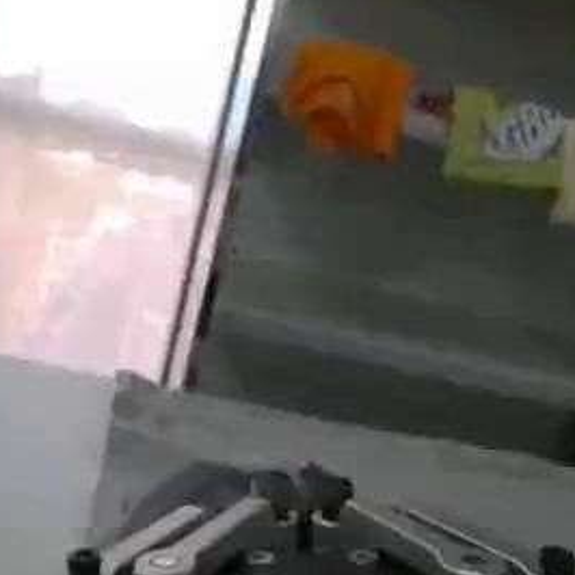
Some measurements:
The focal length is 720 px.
Could you tell me the width of the cloth at (346,85)? Give it in centimetres. Use a full sentence.
Answer: Side to side, the width of the cloth at (346,85) is about 18.6cm.
What distance separates the cloth at (346,85) from the camera? Give it in centimetres. Use a full sentence.
Answer: The distance between the lens and the cloth at (346,85) is 104.4cm.
